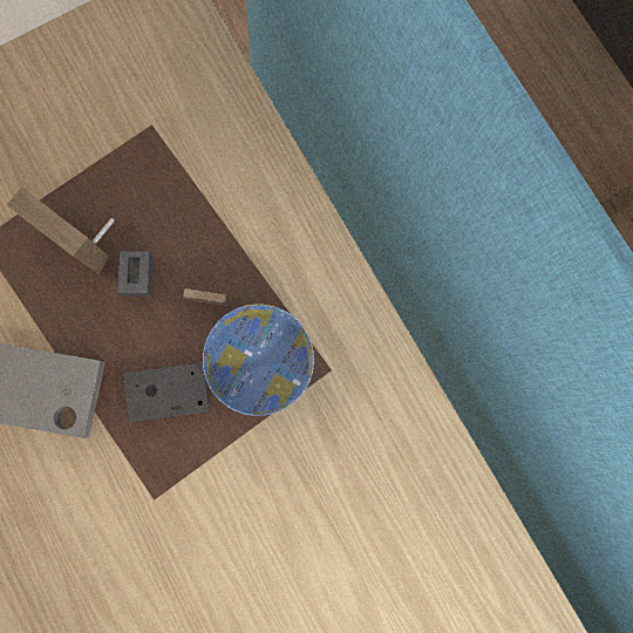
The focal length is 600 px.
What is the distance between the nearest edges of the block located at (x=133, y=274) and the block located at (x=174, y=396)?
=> ~13.1 centimeters.
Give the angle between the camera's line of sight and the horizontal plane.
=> ~81°.
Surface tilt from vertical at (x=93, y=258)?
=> ~0°.
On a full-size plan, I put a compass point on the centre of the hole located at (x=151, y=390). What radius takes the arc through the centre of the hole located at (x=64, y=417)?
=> ~15.1 centimeters.
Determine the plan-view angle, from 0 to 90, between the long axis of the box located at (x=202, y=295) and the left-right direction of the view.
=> ~8°.
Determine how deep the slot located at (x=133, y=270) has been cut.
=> ~1.5 centimeters.
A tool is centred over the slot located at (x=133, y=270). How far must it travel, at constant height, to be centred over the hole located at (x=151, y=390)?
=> ~21.1 centimeters.
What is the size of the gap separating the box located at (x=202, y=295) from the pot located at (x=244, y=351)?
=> ~2.6 centimeters.
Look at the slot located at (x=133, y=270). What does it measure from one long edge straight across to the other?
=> ~2.1 centimeters.
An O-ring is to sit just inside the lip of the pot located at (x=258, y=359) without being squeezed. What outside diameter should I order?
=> ~18.1 centimeters.
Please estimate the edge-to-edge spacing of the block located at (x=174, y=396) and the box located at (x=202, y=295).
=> ~10.7 centimeters.
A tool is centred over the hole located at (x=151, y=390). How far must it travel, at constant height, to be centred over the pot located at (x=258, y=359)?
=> ~19.2 centimeters.
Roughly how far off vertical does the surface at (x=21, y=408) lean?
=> ~90°.
